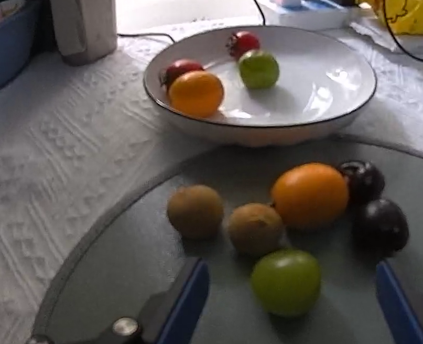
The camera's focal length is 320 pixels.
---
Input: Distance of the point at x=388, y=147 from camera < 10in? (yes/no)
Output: yes
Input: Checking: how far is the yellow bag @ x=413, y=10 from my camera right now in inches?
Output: 10.7in
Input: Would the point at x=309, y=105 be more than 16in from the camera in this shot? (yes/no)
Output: no
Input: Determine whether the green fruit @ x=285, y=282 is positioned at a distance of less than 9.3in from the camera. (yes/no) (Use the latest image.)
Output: yes
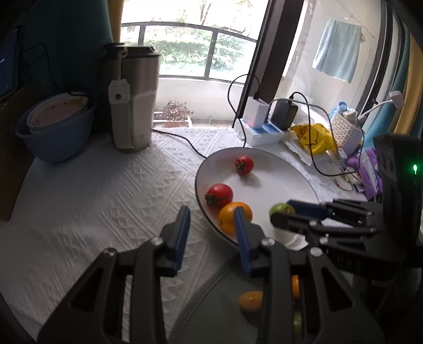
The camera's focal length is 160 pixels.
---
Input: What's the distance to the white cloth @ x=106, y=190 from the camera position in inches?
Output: 7.0in
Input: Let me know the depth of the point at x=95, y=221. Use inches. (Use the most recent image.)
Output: 5.7in
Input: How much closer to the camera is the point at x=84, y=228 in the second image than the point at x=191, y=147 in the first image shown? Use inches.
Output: 3.2in
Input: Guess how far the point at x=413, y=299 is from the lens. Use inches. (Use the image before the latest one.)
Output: 2.9in
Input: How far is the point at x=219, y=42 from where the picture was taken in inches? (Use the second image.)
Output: 52.8in
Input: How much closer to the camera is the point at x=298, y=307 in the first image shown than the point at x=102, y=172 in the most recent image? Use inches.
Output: 3.2in
